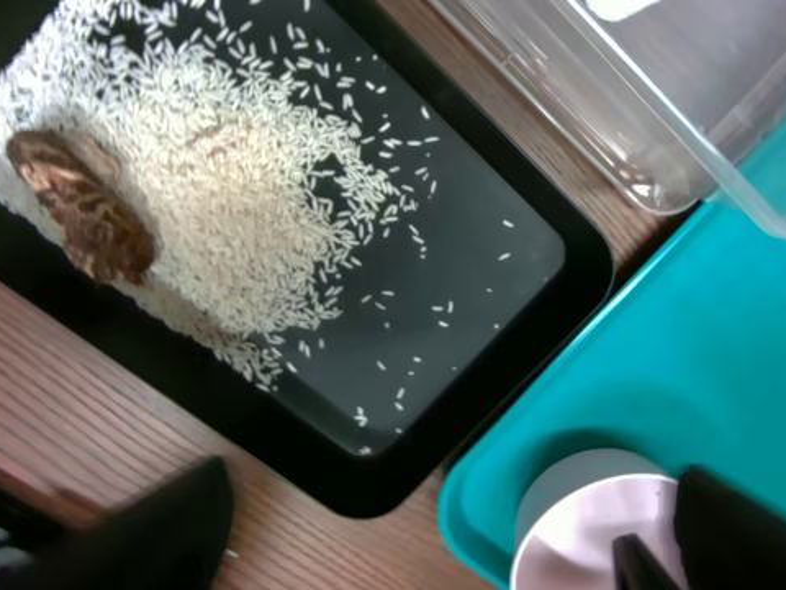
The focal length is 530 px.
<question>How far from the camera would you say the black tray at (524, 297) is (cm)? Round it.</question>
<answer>28</answer>
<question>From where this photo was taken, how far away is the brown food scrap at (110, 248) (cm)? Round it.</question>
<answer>23</answer>
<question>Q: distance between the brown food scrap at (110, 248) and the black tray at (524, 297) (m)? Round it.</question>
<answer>0.20</answer>
